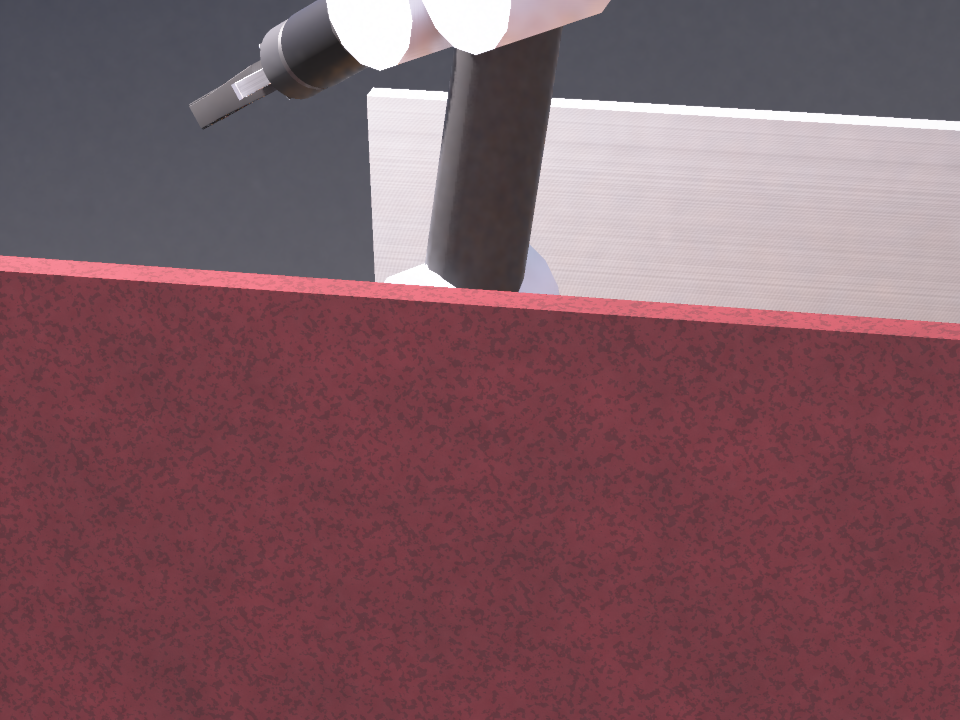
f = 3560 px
Prompt: What distance is the spot at [317, 587] from the camera at?
Response: Approximately 1.92m.

Prompt: whats closer to the camera the spot at [469, 155] or the spot at [299, 1]
Response: The spot at [469, 155].

Prompt: From the camera's point of view, how much farther is the spot at [565, 71] than the spot at [413, 271]?
Response: Approximately 2.90m.

Prompt: How far off is the spot at [946, 582] from the spot at [565, 71]?
Response: Approximately 3.76m.

